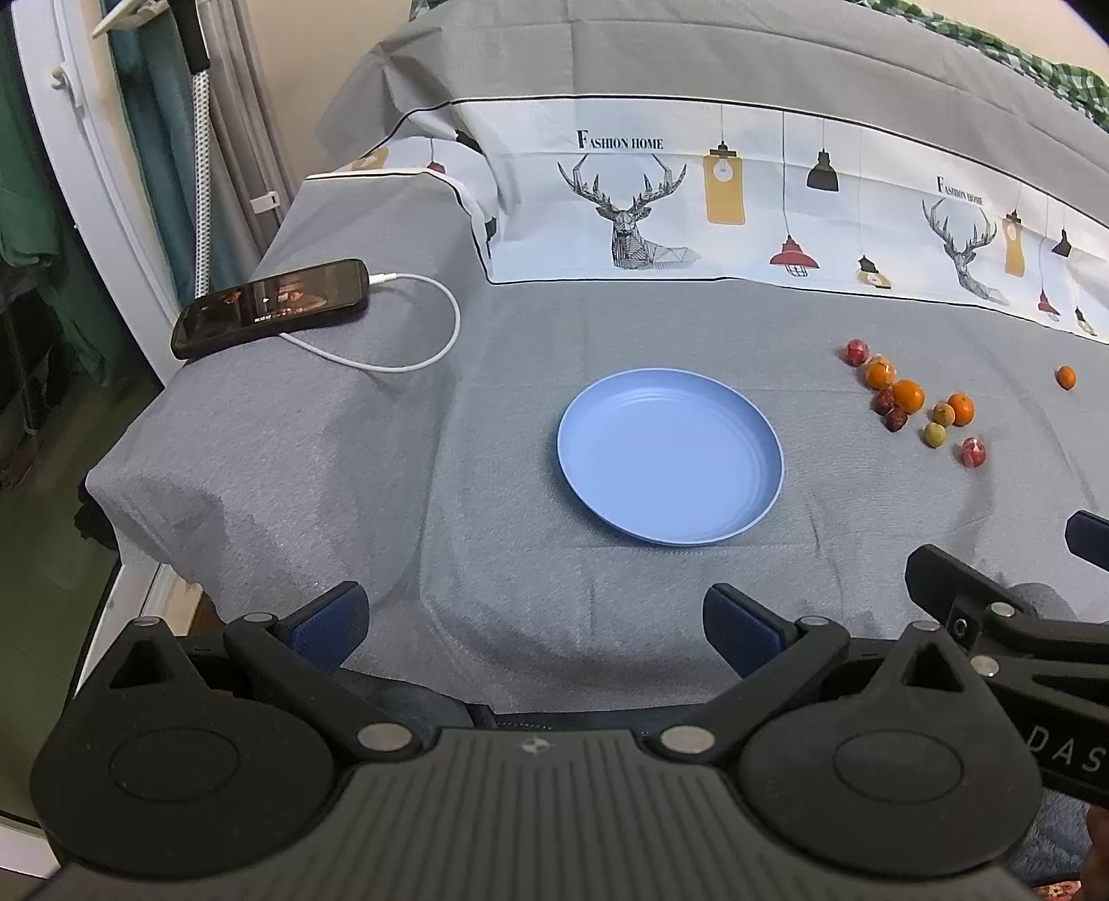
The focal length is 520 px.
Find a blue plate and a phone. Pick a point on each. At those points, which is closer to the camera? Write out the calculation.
Blue plate: pixel (667, 455), depth ≈ 44.6 cm
Phone: pixel (321, 295), depth ≈ 35.1 cm
Depths: 35.1 < 44.6
Answer: phone
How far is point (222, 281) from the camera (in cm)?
75.0
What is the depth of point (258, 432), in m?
0.285
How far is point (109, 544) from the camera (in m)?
0.784
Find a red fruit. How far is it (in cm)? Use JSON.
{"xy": [857, 355], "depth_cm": 50.7}
